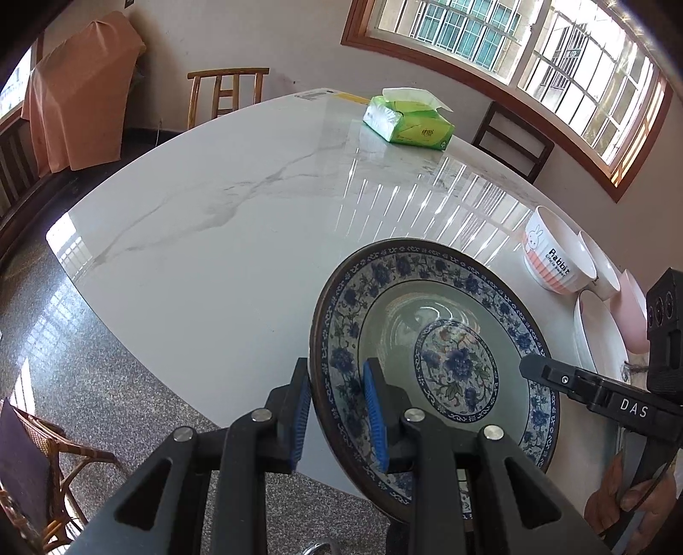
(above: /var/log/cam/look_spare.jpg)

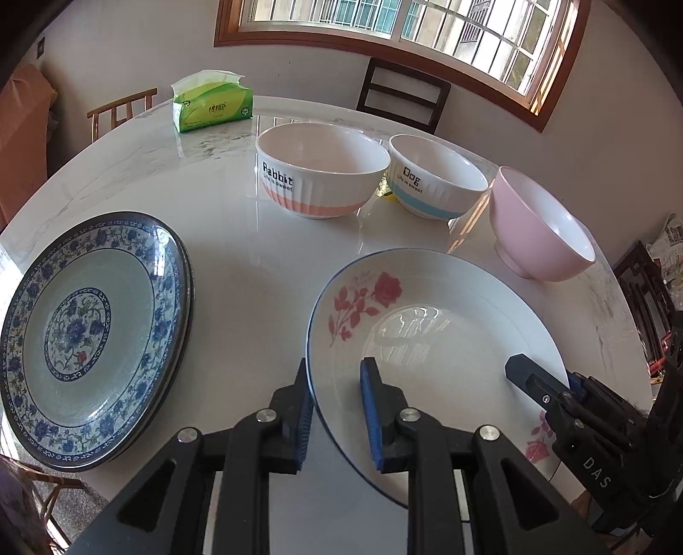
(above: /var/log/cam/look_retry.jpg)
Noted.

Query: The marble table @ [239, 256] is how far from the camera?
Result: Looks like 18.7 cm.
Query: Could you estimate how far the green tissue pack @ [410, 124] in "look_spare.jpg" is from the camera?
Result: Depth: 33.4 cm.
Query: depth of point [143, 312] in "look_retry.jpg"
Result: I'd estimate 13.1 cm.
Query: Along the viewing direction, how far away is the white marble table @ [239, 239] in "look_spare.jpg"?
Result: About 19.0 cm from the camera.
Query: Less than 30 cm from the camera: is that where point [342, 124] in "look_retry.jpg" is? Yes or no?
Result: no
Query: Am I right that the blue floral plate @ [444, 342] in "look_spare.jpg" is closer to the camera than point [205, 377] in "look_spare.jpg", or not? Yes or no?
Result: no
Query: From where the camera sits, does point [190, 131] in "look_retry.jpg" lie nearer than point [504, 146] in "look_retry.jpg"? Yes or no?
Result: yes
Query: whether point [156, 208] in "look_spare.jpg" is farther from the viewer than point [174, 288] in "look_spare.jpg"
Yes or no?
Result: yes
